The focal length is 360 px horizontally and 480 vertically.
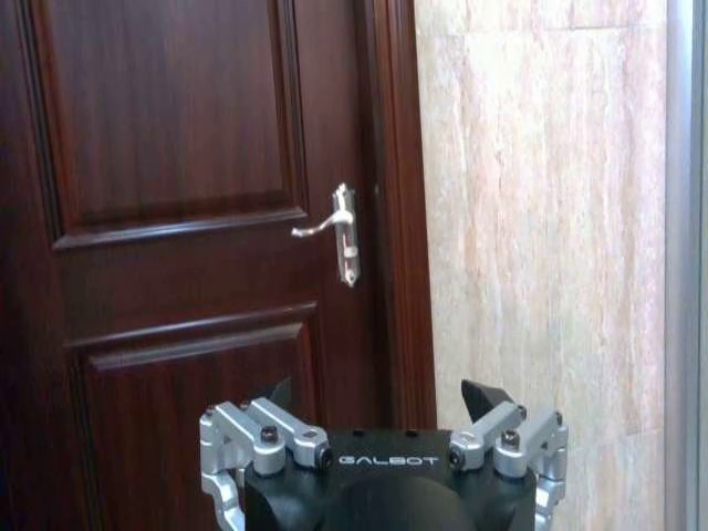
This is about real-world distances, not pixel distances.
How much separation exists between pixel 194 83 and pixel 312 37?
0.223 metres

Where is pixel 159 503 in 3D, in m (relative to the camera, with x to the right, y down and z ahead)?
(-0.382, 0.344, 0.697)

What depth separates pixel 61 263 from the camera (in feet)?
2.088

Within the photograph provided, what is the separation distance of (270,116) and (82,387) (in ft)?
1.663

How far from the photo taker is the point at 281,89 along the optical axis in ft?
2.180

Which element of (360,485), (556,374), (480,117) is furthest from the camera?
(556,374)

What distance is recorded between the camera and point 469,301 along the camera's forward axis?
64.0cm

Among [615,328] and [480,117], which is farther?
[615,328]

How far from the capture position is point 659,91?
66.3 centimetres

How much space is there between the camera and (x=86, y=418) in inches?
26.09

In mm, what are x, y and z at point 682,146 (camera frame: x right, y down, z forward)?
(597, -167, 655)

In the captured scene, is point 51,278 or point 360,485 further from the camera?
point 51,278

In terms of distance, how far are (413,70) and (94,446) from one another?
2.503ft

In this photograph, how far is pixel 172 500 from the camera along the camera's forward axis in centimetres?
70.1

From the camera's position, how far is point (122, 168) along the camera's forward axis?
0.640 m

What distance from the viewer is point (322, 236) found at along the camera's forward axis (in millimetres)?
692

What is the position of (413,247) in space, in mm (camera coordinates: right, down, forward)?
(94, -27, 601)

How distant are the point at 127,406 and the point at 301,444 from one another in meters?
0.692

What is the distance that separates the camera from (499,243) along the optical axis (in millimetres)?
639

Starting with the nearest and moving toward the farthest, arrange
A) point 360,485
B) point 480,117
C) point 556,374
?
point 360,485 → point 480,117 → point 556,374

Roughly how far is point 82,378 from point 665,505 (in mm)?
1129

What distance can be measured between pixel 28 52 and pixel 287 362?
0.590 meters
